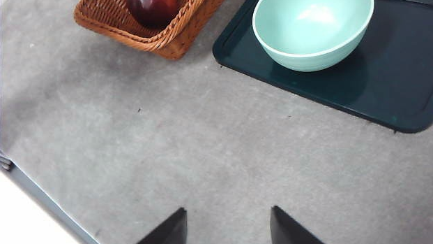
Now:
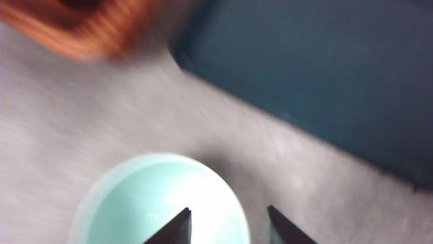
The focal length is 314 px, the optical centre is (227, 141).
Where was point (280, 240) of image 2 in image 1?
on the gripper
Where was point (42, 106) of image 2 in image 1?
[121, 94]
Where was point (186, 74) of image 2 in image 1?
[224, 68]
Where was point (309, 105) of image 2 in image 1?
[313, 83]
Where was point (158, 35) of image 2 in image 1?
[205, 44]
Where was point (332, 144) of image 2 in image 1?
[329, 108]
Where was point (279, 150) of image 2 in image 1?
[290, 116]
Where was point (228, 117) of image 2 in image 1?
[253, 95]
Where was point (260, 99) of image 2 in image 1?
[277, 81]
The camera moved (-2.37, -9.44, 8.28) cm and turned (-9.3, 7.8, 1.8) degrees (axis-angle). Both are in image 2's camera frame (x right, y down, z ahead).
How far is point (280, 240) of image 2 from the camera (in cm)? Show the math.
In image 1: it moves with the camera, so can't triangulate
Depth ≈ 9.5 cm
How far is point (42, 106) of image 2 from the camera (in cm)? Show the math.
In image 1: (121, 94)
Lens distortion: small
With the camera's turn undone = (121, 94) rotated by (9.3, -7.8, -1.8) degrees = (63, 40)
Disparity in y = 40 − 106 = -66 px
Pixels from centre = 40 − 141 = -101 px
Depth = (focal length × move down − pixels from centre × move ahead) ÷ disparity = (314 × (-9.44) − (-101) × 8.28) ÷ (-66) = (-2964.16 − (-836.28)) ÷ (-66) = -2127.88 ÷ (-66) = 32.2 cm
